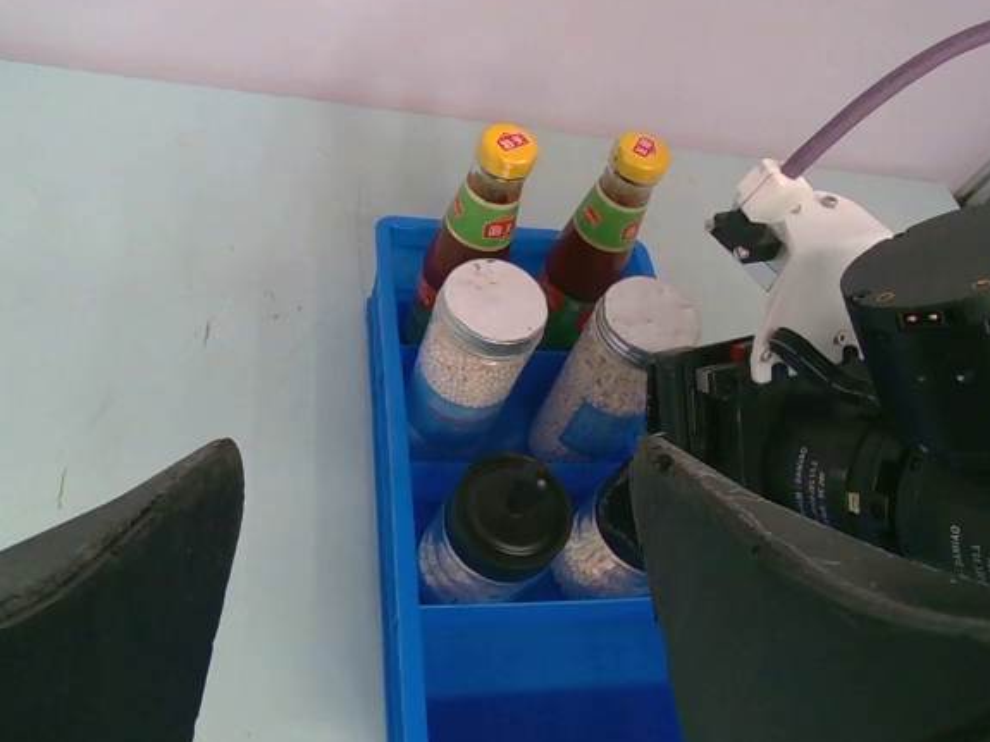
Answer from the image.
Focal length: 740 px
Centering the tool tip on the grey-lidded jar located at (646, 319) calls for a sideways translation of 11.2 cm right.
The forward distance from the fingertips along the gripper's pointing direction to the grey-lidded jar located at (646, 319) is 19.6 cm.
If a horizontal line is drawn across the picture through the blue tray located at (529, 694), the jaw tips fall above it.
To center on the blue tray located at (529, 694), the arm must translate right.
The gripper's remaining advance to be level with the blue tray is 4.5 cm.
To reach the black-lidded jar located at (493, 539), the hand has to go right.
